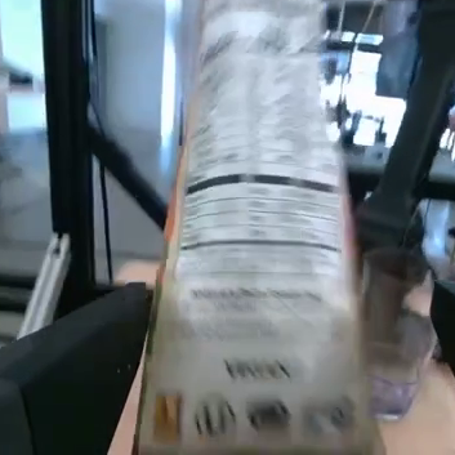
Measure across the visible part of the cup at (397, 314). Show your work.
Real span ≈ 15.7 cm
Edges: (392, 247), (406, 413)
Span in the image = sqrt((406 - 392)^2 + (413 - 247)^2) = 167 px
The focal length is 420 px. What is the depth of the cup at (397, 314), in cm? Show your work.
Depth = focal length * real span / span in the image = 420 * 15.7 / 167 = 39.5 cm
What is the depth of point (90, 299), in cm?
49.0
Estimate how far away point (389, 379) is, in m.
0.383
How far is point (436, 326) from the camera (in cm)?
10.5
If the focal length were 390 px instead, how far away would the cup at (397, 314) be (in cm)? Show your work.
Depth = focal length * real span / span in the image = 390 * 15.7 / 167 = 36.7 cm
